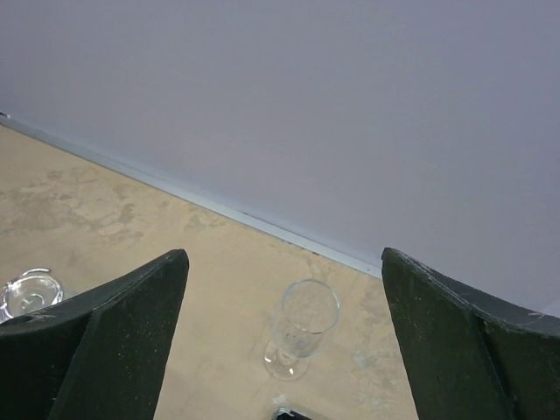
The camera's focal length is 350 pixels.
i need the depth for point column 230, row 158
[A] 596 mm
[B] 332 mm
A

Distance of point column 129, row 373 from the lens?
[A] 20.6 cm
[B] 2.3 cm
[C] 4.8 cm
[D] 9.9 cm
D

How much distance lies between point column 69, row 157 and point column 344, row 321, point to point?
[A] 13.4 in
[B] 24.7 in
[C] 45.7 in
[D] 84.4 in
B

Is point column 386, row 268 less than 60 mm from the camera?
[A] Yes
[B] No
B

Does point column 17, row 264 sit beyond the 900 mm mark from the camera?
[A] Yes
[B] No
B

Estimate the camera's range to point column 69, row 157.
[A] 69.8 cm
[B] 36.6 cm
A

